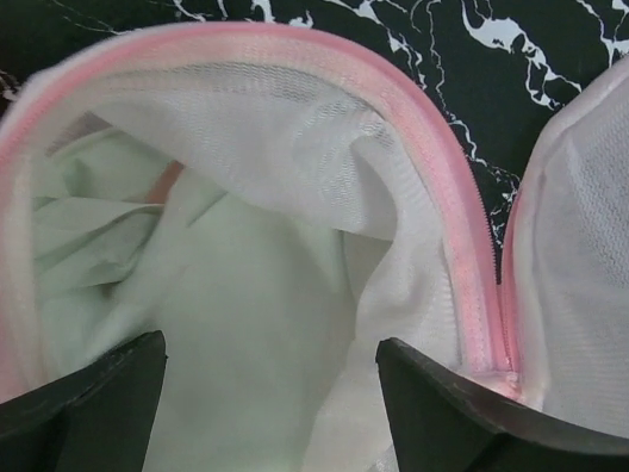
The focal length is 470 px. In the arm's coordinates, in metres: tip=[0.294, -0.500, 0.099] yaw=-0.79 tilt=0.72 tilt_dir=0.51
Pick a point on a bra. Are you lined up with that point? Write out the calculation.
Bra: at (191, 284)
Where the gripper would land, going straight down: (251, 324)
Error right in the picture: about -0.023 m
Error up in the picture: about 0.015 m
Picture right, in the arm's axes = (cos(yaw), sin(yaw)) = (cos(-0.79), sin(-0.79)) = (0.704, -0.710)
Picture up, in the arm's axes = (-sin(yaw), cos(yaw)) = (0.710, 0.704)
Move = error right * picture right + error up * picture up = -0.023 * (0.704, -0.710) + 0.015 * (0.710, 0.704) = (-0.006, 0.027) m
Target = tip + move = (0.294, -0.500) + (-0.006, 0.027) = (0.288, -0.473) m
Distance to move = sqrt((-0.006)^2 + 0.027^2) = 0.028 m
Lined up (within 0.02 m)? 0.028 >= 0.02, so no
